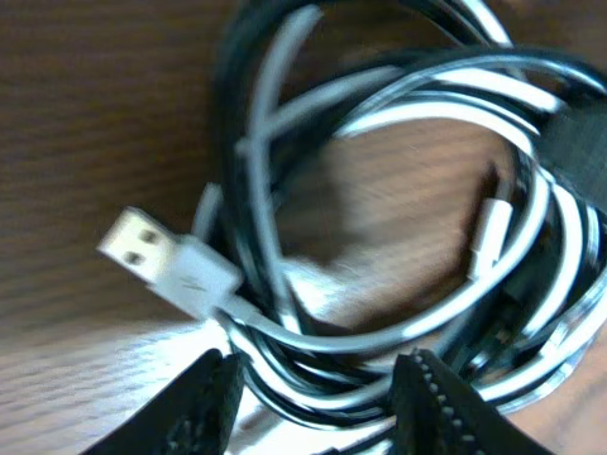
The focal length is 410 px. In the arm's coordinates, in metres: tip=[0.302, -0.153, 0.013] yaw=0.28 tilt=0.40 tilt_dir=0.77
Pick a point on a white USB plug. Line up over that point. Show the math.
White USB plug: pixel (166, 267)
Where the gripper would land: (302, 349)
Gap right in the picture ~ -0.031 m
Gap up in the picture ~ 0.028 m
Picture right, in the arm's axes = (cos(yaw), sin(yaw)) = (cos(0.28), sin(0.28)) = (0.961, 0.276)
Picture up, in the arm's axes = (-sin(yaw), cos(yaw)) = (-0.276, 0.961)
Move = gap right * picture right + gap up * picture up = -0.031 * (0.961, 0.276) + 0.028 * (-0.276, 0.961) = (-0.038, 0.018) m
Goal = tip + move = (0.302, -0.153) + (-0.038, 0.018) = (0.264, -0.135) m
Length of the move = sqrt((-0.038)**2 + 0.018**2) = 0.042 m
Already lined up (within 0.02 m)? 0.042 >= 0.02, so no
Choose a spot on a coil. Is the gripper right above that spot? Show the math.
Coil: pixel (419, 216)
Where the gripper would land: (302, 349)
Gap right in the picture ~ 0.041 m
Gap up in the picture ~ 0.029 m
Picture right, in the arm's axes = (cos(yaw), sin(yaw)) = (cos(0.28), sin(0.28)) = (0.961, 0.276)
Picture up, in the arm's axes = (-sin(yaw), cos(yaw)) = (-0.276, 0.961)
Move = gap right * picture right + gap up * picture up = 0.041 * (0.961, 0.276) + 0.029 * (-0.276, 0.961) = (0.031, 0.039) m
Goal = tip + move = (0.302, -0.153) + (0.031, 0.039) = (0.333, -0.114) m
Length of the move = sqrt(0.031**2 + 0.039**2) = 0.050 m
Lined up (within 0.02 m)? 0.050 >= 0.02, so no
